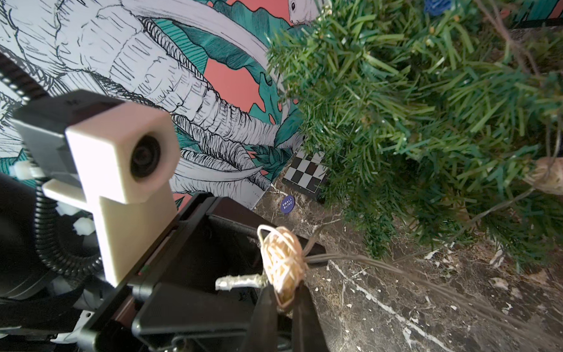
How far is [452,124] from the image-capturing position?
0.138 metres

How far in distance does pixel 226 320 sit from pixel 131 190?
2.59 inches

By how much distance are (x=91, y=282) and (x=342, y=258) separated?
369 millimetres

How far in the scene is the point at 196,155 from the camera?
0.587m

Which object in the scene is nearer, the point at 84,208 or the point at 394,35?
the point at 84,208

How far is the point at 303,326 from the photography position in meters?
0.069

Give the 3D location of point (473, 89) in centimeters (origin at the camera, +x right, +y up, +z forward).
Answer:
(11.0, 4.6, 12.3)

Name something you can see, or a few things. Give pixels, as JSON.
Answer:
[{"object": "string light", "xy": [282, 264]}]

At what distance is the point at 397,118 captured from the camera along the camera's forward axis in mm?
127

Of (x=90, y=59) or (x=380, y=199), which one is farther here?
(x=90, y=59)

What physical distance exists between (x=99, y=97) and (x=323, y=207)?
44.8 centimetres

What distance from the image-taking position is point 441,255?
31.3 cm

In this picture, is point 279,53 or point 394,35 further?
point 279,53

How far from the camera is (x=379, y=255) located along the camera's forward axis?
0.251 metres

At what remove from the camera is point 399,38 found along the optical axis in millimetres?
127

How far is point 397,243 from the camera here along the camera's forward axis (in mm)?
359

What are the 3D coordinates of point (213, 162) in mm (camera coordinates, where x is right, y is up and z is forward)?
(-197, 34, 617)

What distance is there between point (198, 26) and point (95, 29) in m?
0.188
